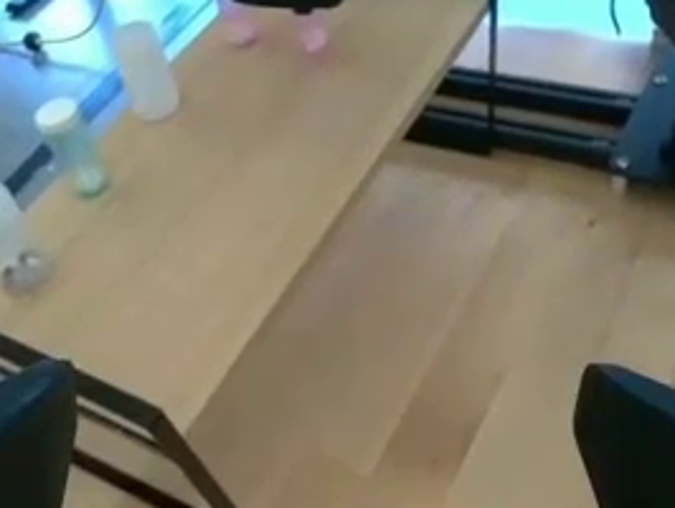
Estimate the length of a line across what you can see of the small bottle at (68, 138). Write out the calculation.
Real size ≈ 6.6 cm
Opposite edges: (51, 103), (96, 194)
Apparent size = √((96 - 51)² + (194 - 103)²) = 102 px
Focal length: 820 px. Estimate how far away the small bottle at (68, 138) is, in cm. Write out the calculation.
Depth = focal length · real size / apparent size = 820 · 6.6 / 102 = 53.1 cm
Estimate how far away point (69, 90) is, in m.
2.54
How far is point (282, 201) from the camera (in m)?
0.48
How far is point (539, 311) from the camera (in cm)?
57.1
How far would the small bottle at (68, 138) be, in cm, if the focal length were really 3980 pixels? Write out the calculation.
Depth = focal length · real size / apparent size = 3980 · 6.6 / 102 = 257.5 cm
